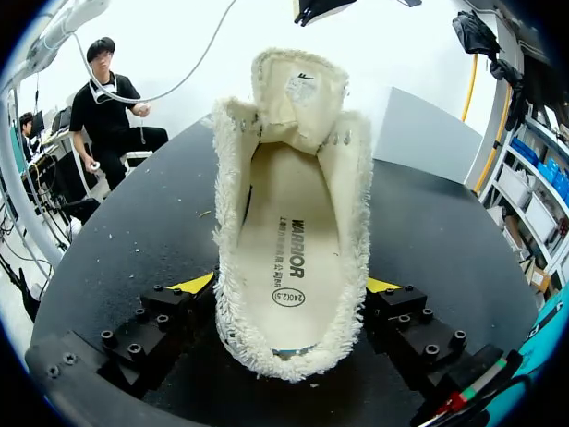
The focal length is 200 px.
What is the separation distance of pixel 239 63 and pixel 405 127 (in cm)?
137.9

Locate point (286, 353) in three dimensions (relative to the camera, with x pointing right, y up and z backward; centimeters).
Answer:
(0.1, -5.8, -6.6)

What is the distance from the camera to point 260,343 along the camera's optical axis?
0.064 m

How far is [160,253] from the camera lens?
130 millimetres

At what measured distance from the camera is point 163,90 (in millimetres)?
1179

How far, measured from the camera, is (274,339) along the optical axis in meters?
0.075

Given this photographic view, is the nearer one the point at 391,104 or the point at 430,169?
the point at 391,104

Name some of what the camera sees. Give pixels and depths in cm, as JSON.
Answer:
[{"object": "printed insole", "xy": [289, 240], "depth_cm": 12.6}]

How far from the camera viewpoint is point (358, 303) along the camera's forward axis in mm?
73

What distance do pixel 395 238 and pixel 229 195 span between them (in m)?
0.162

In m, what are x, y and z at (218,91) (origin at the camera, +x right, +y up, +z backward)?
(-0.520, 0.950, -1.254)

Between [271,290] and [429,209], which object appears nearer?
[271,290]

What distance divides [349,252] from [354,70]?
134.1cm

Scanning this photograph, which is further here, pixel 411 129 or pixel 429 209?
pixel 411 129

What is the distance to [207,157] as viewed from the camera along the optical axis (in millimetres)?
256

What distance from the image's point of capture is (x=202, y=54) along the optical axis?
103.2 cm

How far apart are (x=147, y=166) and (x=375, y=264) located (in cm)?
30.7

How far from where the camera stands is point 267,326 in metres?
0.080
